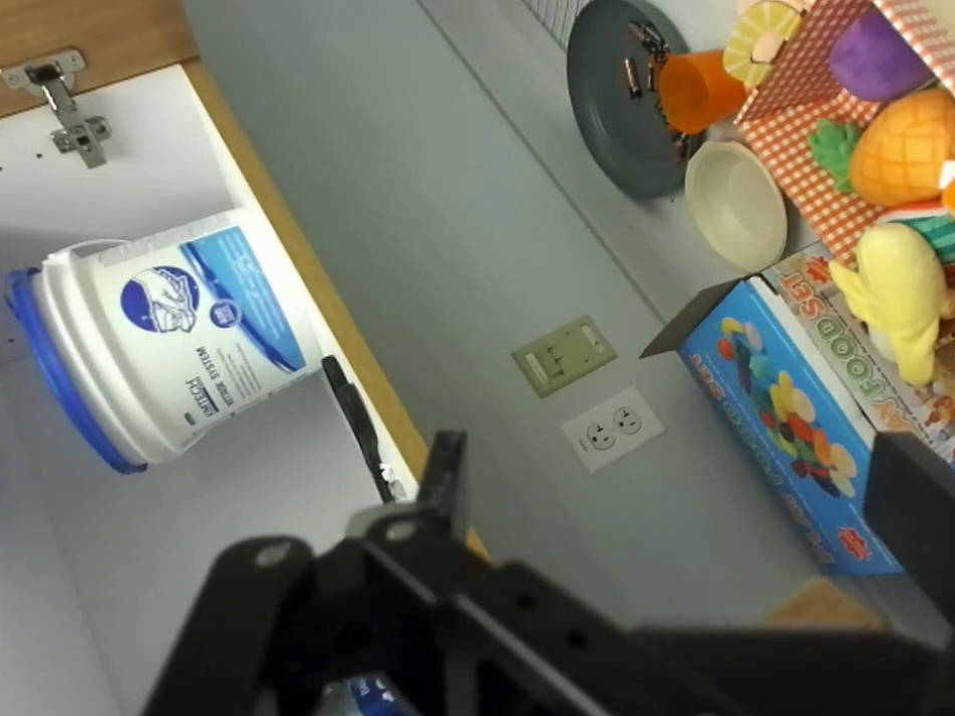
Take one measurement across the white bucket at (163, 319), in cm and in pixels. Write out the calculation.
Physical span: about 16.4 cm
Edge pixels: (129, 242), (219, 421)
Span in pixels = sqrt((219 - 129)^2 + (421 - 242)^2) = 200 px
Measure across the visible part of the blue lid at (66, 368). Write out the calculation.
Physical span: about 17.9 cm
Edge pixels: (12, 271), (124, 473)
Span in pixels = sqrt((124 - 12)^2 + (473 - 271)^2) = 231 px
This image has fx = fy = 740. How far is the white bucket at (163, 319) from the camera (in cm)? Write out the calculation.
Depth = focal length * physical span / span in pixels = 740 * 16.4 / 200 = 60.7 cm
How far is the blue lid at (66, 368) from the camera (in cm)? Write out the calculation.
Depth = focal length * physical span / span in pixels = 740 * 17.9 / 231 = 57.3 cm
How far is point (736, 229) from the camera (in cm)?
84.0
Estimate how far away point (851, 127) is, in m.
0.623
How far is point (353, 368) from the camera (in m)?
0.519
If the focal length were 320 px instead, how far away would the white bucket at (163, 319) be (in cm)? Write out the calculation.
Depth = focal length * physical span / span in pixels = 320 * 16.4 / 200 = 26.2 cm
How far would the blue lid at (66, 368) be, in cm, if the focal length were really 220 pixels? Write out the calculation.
Depth = focal length * physical span / span in pixels = 220 * 17.9 / 231 = 17.0 cm
